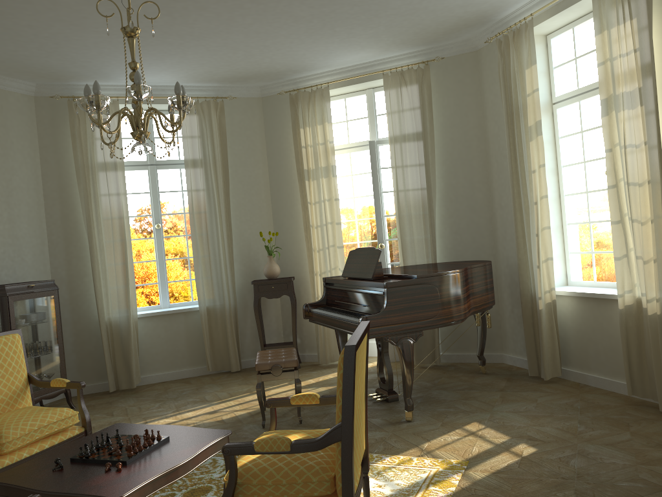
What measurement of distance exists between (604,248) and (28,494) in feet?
16.2

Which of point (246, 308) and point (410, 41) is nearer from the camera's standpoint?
point (410, 41)

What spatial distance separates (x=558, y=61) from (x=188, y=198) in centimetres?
439

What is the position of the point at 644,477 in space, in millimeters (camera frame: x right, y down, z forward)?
(1806, 1321, 3306)

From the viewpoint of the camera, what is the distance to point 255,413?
5.29 m

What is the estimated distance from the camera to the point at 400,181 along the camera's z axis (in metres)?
6.58

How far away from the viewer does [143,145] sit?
11.1 ft

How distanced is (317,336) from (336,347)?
278 mm

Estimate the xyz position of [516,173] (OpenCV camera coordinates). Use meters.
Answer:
(1.84, -0.75, 5.67)

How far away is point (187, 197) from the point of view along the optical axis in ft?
24.6

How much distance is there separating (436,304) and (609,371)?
5.62 ft

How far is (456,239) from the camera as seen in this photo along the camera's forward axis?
259 inches

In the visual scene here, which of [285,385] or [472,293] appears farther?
[285,385]

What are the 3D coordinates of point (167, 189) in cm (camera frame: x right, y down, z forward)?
(-211, -75, 740)

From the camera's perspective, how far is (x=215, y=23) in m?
5.25

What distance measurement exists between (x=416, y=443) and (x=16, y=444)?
2.62 metres

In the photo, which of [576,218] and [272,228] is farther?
[272,228]

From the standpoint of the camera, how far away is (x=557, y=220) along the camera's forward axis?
5796mm

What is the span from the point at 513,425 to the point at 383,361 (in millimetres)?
1359

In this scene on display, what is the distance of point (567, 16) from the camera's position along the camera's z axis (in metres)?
5.31

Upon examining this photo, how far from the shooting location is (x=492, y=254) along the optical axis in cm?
641

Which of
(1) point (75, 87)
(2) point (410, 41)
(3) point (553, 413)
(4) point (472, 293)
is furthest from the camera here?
(1) point (75, 87)

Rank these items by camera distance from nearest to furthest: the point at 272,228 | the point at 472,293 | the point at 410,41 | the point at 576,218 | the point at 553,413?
the point at 553,413
the point at 472,293
the point at 576,218
the point at 410,41
the point at 272,228
